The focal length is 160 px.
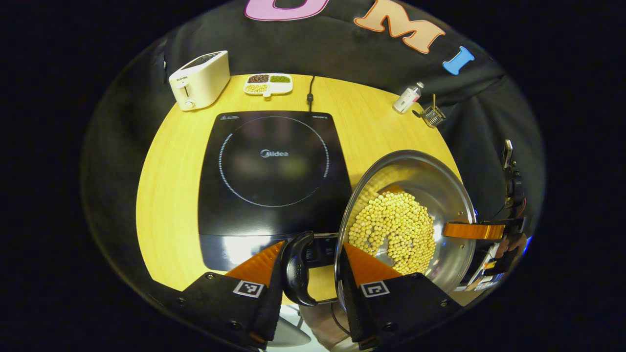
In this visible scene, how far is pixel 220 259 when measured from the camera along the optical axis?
6.99 inches

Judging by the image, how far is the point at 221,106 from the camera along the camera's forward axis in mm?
342

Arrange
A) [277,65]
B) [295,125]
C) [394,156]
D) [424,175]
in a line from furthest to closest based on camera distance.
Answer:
[277,65], [295,125], [424,175], [394,156]

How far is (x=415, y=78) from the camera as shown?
0.491 metres

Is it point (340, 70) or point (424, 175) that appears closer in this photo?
point (424, 175)

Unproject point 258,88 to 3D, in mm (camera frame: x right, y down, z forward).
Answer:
(-172, -315, 390)

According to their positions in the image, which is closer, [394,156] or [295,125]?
[394,156]

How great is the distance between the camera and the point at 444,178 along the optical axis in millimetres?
200

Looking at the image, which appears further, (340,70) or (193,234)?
(340,70)

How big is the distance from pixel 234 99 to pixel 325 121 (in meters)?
0.292

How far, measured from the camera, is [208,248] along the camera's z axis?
18.0cm

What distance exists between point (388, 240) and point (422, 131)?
61.7 centimetres

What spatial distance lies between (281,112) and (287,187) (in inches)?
7.58

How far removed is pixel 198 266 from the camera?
0.175 m

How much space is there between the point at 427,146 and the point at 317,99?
48.9 cm

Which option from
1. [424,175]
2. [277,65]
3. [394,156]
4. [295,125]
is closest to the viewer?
[394,156]

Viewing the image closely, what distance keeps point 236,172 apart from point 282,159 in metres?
0.085

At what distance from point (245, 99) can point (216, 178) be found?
303mm

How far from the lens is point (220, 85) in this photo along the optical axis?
332 millimetres

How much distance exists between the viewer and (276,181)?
25.2 centimetres

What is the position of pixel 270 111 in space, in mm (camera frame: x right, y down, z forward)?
(-97, -165, 305)

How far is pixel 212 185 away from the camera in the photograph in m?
0.220

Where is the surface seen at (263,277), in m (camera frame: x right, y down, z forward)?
(-0.032, 0.073, 0.077)
